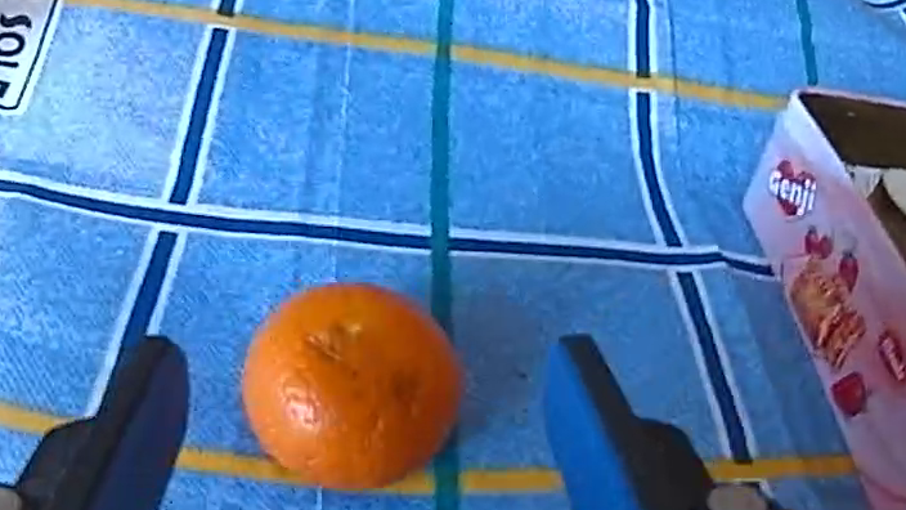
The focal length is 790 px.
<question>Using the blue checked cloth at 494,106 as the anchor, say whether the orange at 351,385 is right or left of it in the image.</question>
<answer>left</answer>
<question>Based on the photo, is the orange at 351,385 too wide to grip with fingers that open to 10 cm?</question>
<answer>nope</answer>
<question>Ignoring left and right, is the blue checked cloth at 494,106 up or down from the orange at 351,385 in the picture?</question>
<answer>up</answer>
